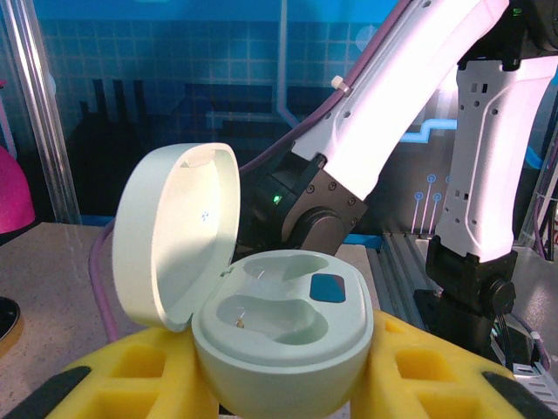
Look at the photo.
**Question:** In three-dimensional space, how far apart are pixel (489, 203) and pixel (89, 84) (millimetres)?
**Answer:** 738 mm.

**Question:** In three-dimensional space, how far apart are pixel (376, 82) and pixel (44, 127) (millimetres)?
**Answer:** 736 mm.

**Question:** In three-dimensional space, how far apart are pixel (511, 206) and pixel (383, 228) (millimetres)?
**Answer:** 389 mm.

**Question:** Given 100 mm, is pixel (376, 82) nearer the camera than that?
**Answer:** No.

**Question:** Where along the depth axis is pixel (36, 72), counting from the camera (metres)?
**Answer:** 0.670 m.

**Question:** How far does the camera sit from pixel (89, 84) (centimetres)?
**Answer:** 68.8 cm.

